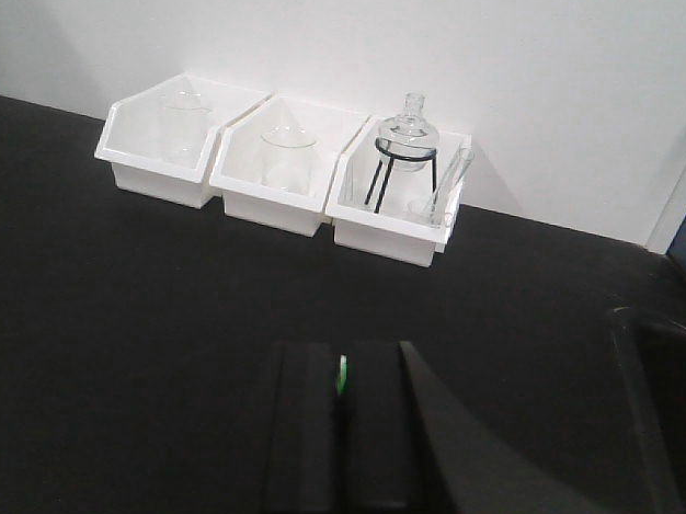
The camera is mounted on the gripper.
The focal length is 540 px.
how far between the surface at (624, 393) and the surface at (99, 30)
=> About 91.0 cm, straight-line.
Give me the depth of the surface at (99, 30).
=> 87.9 cm, roughly.
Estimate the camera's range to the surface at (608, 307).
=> Close to 67.8 cm.
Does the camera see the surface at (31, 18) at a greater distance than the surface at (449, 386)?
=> yes
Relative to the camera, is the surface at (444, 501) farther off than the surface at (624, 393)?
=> no
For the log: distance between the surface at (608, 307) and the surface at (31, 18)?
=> My estimate is 99.3 cm.
